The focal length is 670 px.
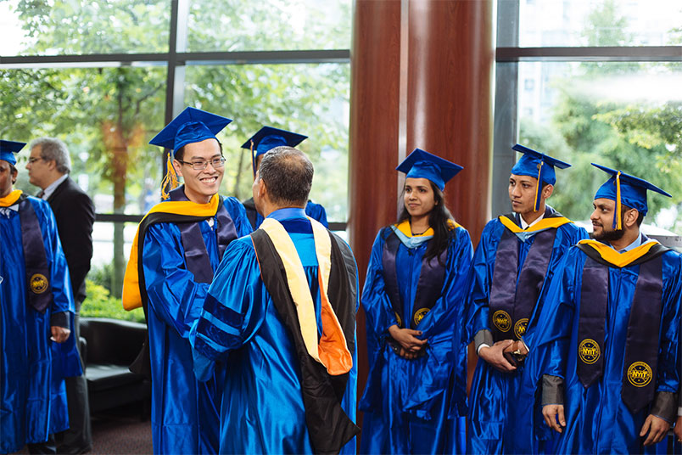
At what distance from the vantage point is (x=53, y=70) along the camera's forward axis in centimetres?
556

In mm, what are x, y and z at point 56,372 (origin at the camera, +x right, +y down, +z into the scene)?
(-1633, 830, 3830)

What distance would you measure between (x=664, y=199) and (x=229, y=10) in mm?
3553

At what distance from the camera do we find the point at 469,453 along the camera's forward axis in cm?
339

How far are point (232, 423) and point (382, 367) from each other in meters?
1.58

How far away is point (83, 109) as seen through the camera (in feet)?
18.2

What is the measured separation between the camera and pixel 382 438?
11.9 feet

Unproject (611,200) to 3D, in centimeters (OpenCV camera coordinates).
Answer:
(117, -12, 290)

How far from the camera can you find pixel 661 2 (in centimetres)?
463

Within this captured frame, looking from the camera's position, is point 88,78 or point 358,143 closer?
point 358,143

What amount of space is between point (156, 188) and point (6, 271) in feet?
6.09

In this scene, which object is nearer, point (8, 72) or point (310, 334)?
point (310, 334)

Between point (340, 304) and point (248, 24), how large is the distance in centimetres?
367

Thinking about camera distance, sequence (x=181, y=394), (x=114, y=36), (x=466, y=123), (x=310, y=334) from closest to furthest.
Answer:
(x=310, y=334) → (x=181, y=394) → (x=466, y=123) → (x=114, y=36)

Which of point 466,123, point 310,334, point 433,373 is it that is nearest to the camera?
point 310,334

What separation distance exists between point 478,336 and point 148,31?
12.0 ft

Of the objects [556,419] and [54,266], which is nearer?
[556,419]

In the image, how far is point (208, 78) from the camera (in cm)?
541

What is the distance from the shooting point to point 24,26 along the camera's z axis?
5.53 meters

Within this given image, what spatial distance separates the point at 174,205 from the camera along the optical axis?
2.74 m

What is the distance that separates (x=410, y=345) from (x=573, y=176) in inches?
80.9

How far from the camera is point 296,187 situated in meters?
2.15

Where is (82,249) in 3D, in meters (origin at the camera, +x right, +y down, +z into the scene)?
(-1.58, 0.14, 4.09)
